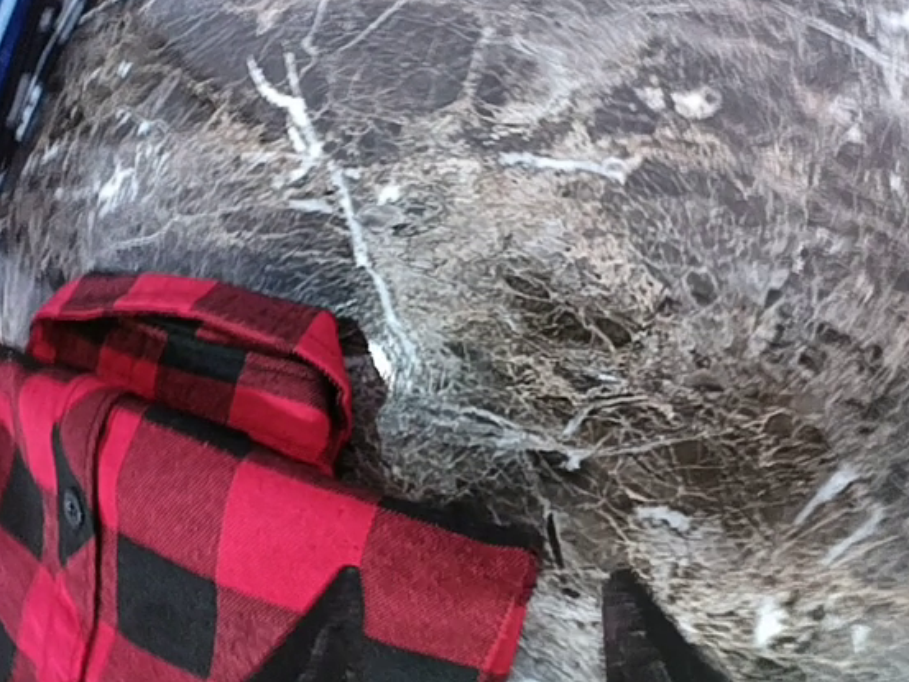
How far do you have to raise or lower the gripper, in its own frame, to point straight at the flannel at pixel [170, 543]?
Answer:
1.3 inches down
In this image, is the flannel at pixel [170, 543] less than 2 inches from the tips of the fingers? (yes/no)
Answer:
no
